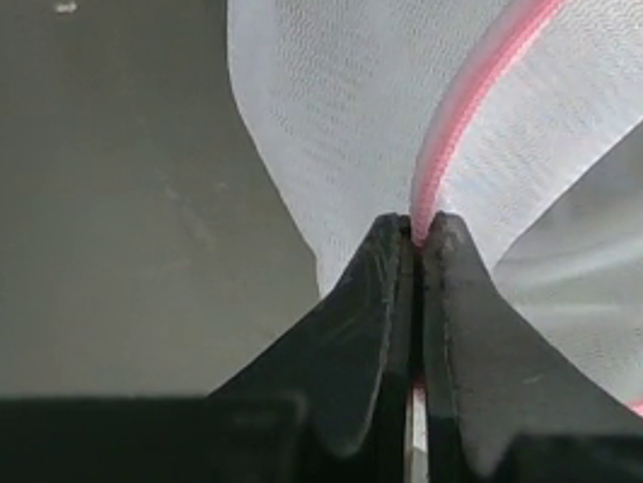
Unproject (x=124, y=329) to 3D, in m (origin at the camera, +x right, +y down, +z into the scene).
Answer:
(-0.046, 0.020, 0.232)

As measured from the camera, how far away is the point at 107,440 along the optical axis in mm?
36

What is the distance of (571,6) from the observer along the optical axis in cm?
12.9

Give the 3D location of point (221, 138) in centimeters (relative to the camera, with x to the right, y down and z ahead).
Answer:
(-2.3, -2.4, 21.8)

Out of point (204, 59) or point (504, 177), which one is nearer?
point (504, 177)

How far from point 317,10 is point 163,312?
0.313ft

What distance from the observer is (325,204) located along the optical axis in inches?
6.51

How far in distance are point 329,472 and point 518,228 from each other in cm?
10.4

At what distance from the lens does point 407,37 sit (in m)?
0.156

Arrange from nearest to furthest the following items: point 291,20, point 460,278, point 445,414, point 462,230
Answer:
point 445,414, point 460,278, point 462,230, point 291,20

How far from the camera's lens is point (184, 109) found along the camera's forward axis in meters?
0.213

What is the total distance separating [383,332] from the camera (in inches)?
3.83

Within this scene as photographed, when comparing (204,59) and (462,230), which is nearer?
(462,230)

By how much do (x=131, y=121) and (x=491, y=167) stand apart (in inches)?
3.94

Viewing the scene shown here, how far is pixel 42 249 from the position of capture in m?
0.219

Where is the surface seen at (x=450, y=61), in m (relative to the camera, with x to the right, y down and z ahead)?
(0.021, -0.029, 0.151)

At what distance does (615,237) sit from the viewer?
187mm

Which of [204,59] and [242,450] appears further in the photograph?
[204,59]

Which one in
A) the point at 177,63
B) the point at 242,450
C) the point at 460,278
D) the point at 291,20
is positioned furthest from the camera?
the point at 177,63

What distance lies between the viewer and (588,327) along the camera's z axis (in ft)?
0.613
